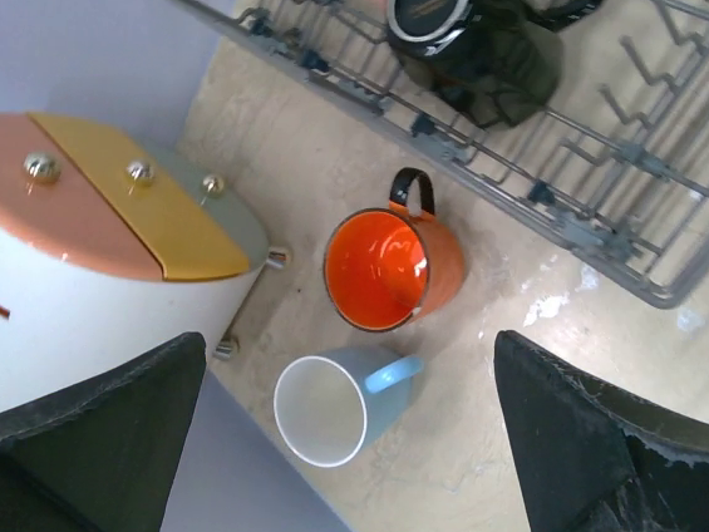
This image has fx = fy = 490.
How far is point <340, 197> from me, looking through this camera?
About 46.5 cm.

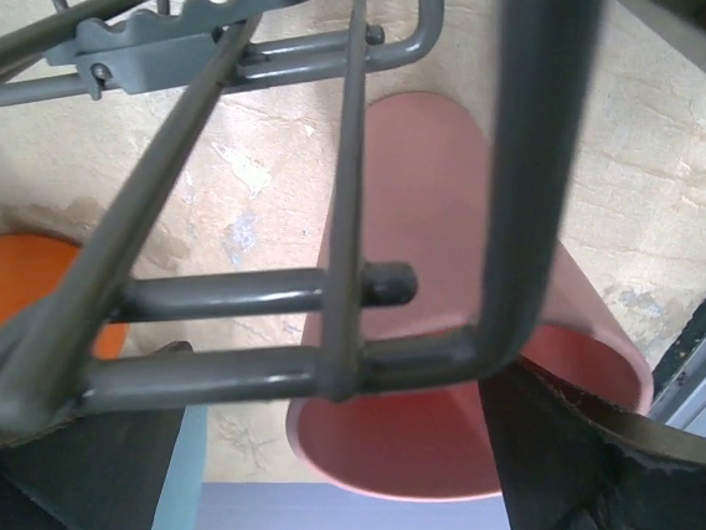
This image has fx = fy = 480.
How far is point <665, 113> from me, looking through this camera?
About 19.7 cm.

